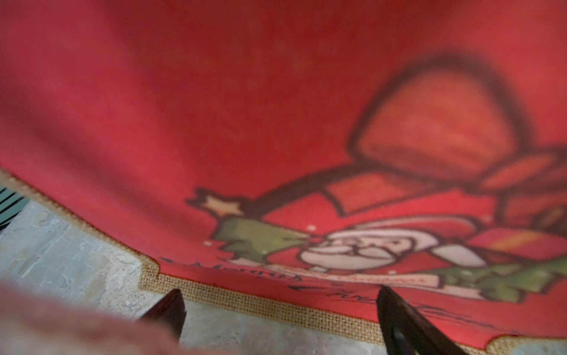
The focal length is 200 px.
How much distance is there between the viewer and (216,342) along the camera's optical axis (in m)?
0.13

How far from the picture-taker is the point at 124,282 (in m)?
0.15

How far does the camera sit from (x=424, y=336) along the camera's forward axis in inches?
2.53

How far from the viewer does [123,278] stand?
0.15 metres

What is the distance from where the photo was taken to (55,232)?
172 millimetres

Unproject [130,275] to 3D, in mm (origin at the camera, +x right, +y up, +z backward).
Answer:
(-116, -68, -153)

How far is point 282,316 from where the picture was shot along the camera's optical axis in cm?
14.1

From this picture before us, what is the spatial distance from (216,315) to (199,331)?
0.044ft

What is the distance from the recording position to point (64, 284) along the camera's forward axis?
15.0 centimetres

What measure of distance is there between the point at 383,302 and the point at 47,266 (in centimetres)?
24.1

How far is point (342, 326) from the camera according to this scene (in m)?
0.14

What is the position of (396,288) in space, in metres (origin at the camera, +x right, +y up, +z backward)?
(0.068, -0.059, -0.115)

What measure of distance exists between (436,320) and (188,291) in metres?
0.18

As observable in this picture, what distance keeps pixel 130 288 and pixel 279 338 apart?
0.12 metres

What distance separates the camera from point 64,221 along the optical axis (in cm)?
17.7

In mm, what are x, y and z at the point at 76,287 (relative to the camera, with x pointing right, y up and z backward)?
(-153, -75, -149)

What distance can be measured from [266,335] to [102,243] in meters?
0.15

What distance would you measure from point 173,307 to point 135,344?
0.065 ft
